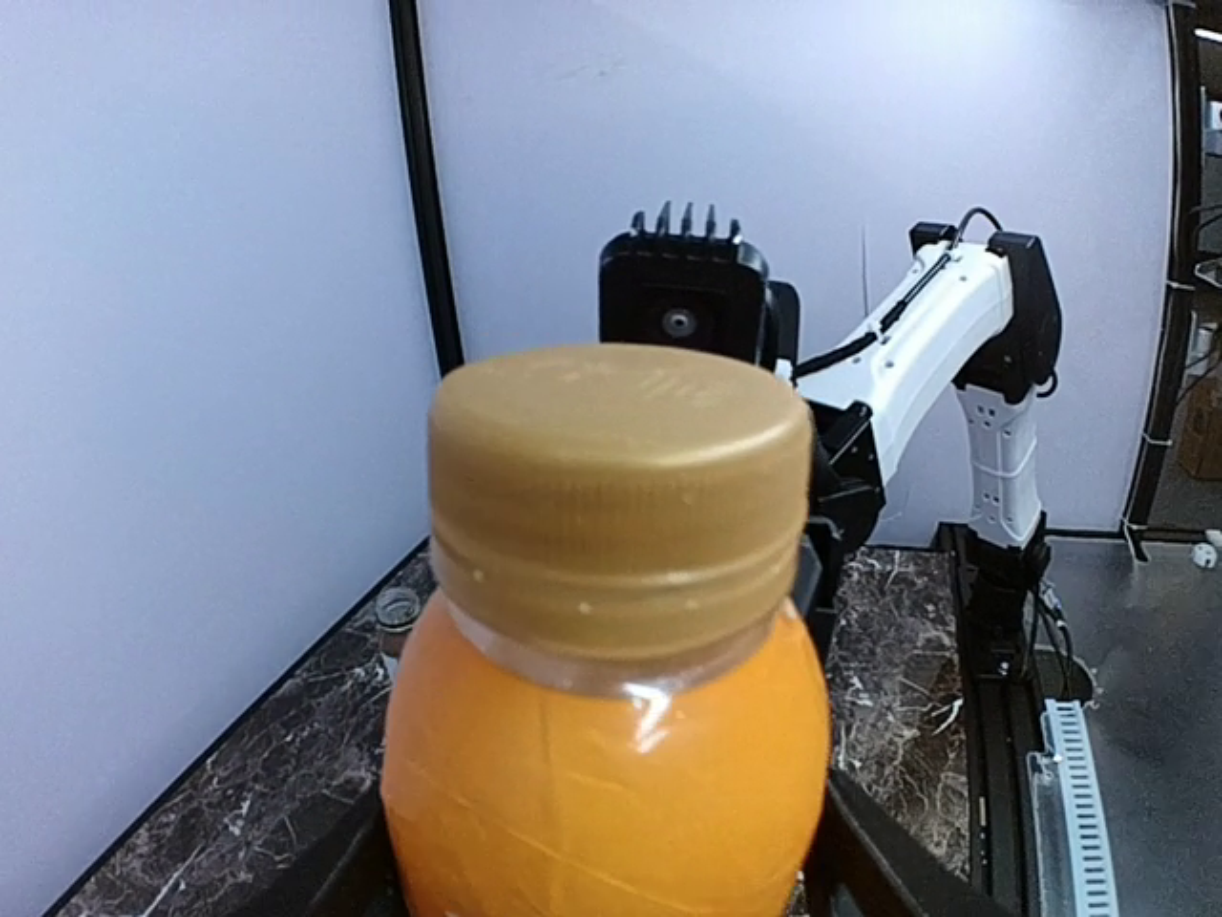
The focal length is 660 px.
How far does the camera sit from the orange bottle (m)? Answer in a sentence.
It's about 0.06 m away.
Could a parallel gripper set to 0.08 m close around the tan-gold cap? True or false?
true
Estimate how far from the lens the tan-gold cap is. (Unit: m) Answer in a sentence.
The tan-gold cap sits about 0.05 m away.
